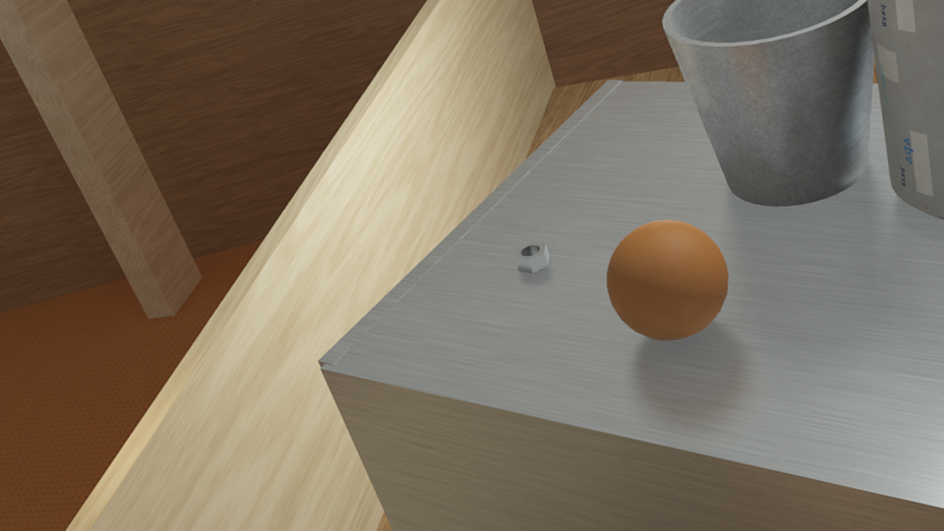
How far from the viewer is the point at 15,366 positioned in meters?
3.310

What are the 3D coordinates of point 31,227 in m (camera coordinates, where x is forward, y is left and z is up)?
(3.483, 1.298, 0.112)

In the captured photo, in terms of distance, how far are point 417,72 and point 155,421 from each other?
2.157 feet

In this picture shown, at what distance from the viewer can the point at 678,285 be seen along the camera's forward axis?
39.9 cm

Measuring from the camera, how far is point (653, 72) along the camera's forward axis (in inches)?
74.55

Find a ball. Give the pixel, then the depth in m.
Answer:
(667, 280), 0.399 m

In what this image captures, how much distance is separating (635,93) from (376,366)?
0.227 meters

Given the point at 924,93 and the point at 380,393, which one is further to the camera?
the point at 380,393

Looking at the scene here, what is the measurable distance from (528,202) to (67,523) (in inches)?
92.34

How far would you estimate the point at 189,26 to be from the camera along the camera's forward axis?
10.442ft

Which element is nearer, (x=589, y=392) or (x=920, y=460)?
(x=920, y=460)

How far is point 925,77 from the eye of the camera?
15.90 inches

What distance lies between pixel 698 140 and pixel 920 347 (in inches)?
7.38

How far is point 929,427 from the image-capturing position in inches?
13.94

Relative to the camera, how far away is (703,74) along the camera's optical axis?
17.84 inches

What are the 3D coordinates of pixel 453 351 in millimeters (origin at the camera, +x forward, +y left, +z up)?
(461, 7, -33)

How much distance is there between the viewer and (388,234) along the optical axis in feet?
4.191

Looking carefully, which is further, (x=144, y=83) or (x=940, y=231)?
(x=144, y=83)
